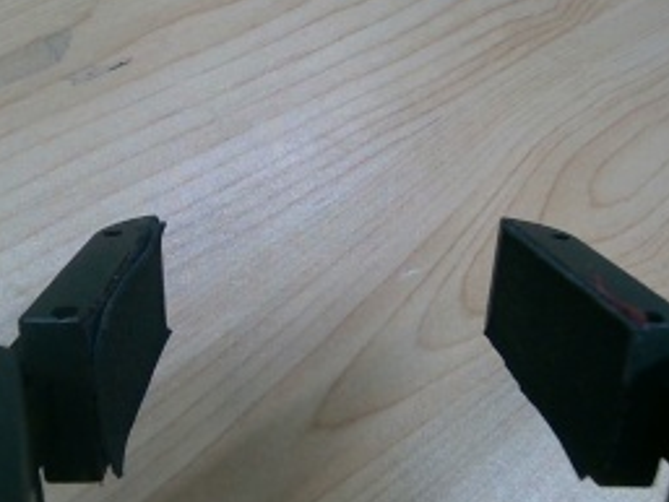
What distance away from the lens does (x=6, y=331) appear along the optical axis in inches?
4.63

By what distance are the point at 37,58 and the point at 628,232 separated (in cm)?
16.7

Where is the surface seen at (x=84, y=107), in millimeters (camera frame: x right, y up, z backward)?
(-66, 38, -142)

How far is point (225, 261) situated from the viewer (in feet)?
0.439

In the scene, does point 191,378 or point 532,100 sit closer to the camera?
point 191,378

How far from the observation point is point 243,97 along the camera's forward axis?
0.502 ft

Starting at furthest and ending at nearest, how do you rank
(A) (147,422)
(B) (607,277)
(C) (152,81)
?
(C) (152,81), (A) (147,422), (B) (607,277)

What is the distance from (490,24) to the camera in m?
0.181

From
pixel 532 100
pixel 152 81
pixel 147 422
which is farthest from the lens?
pixel 532 100

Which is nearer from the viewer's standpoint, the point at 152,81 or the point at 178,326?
the point at 178,326

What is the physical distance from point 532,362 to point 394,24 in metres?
0.121

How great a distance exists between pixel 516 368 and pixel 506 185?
0.074 meters

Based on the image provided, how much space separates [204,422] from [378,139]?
0.086 m

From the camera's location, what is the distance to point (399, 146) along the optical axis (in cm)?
15.6

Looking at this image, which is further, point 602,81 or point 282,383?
point 602,81

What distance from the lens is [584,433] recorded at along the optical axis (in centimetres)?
8.0

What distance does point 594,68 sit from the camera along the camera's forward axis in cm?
18.2

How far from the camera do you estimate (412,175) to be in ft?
0.503

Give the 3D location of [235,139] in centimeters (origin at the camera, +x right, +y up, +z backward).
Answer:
(-2.6, 3.0, -14.7)

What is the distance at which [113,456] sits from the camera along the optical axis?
71 millimetres

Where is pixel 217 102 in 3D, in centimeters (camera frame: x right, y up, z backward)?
(-3.2, 4.1, -15.1)

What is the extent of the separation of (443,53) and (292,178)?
0.065 meters

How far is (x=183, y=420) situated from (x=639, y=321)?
87 mm
